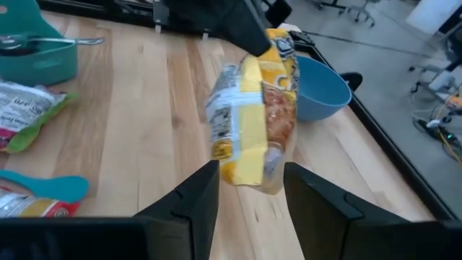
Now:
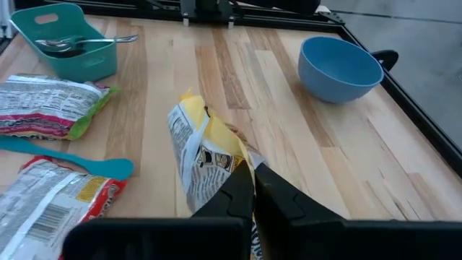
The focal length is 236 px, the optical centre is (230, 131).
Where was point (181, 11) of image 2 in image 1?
[153, 18]
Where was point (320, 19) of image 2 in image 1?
[292, 38]
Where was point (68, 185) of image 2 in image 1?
[1, 210]
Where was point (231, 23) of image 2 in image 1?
[206, 34]
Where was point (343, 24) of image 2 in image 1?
[313, 44]
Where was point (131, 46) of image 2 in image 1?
[95, 50]
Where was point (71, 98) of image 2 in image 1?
[15, 104]
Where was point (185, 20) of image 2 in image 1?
[158, 27]
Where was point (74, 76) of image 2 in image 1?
[22, 78]
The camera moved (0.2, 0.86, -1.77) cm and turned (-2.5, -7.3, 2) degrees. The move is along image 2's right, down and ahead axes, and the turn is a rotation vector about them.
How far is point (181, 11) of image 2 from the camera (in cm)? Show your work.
In image 1: (153, 18)
Lens distortion: small
Without the rotation = (153, 18) rotated by (2.5, 7.3, -2) degrees = (180, 11)
Parallax in x = 180 − 181 = -1 px, too small to triangulate
Depth by eye ≈ 53.6 cm
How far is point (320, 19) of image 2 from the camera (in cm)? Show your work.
In image 1: (292, 38)
Lens distortion: small
Without the rotation = (292, 38) rotated by (2.5, 7.3, -2) degrees = (323, 19)
Parallax in x = 323 − 320 = 3 px, too small to triangulate
Depth by eye ≈ 66.2 cm
